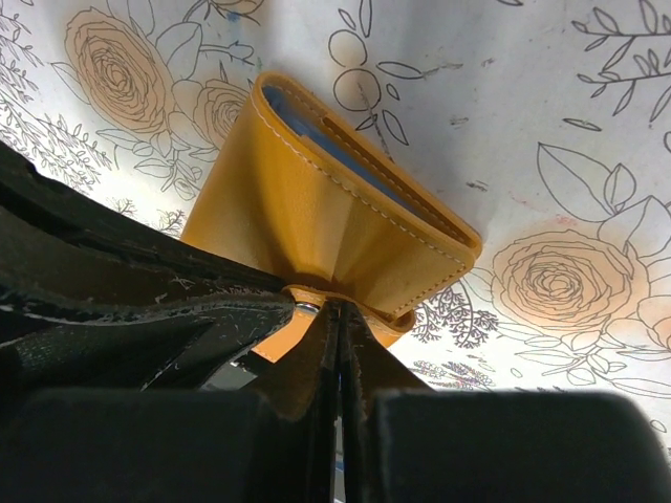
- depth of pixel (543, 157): 0.11 m
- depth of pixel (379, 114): 0.12 m
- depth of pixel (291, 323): 0.15 m
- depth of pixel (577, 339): 0.14 m
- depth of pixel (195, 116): 0.14 m
